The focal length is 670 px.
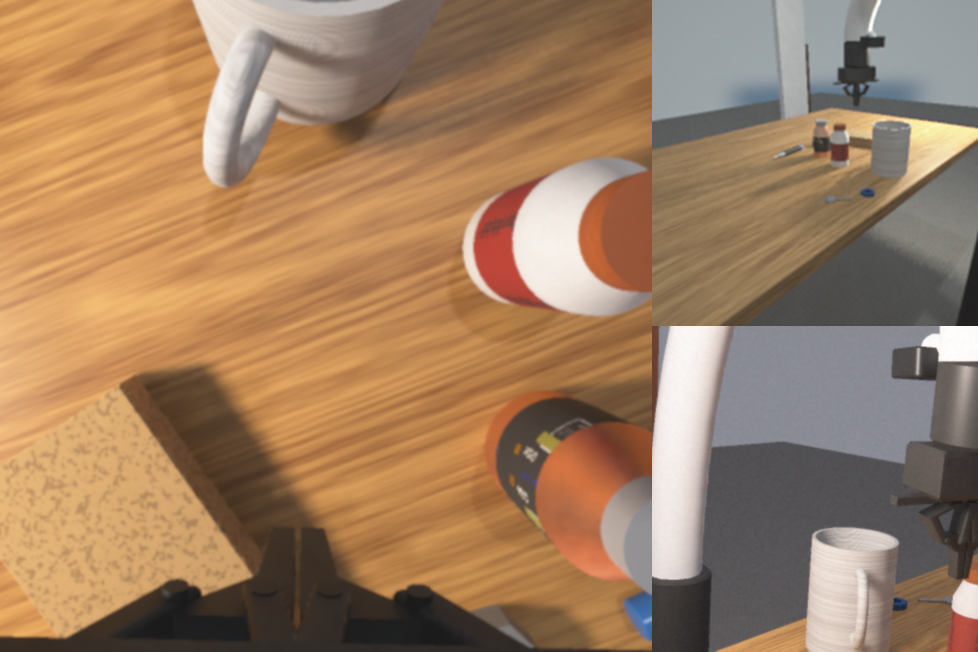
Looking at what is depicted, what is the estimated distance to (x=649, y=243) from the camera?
16.6 cm

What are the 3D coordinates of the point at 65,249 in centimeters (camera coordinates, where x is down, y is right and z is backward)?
(-3.0, -10.4, -25.9)

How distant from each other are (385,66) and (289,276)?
0.09 meters

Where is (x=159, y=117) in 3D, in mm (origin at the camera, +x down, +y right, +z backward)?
(-81, -65, -257)

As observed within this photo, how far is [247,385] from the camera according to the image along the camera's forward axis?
0.875ft

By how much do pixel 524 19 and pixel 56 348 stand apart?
8.78 inches

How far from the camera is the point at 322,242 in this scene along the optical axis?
0.865 ft

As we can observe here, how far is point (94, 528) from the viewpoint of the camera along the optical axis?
243mm

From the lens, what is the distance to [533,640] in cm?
27.4

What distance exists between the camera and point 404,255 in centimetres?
26.5

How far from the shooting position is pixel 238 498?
0.887ft

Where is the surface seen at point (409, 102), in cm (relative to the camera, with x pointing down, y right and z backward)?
(-8.7, 3.2, -26.1)

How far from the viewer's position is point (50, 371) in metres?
0.26

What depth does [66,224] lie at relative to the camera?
258 mm

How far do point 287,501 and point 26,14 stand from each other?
21.6 cm
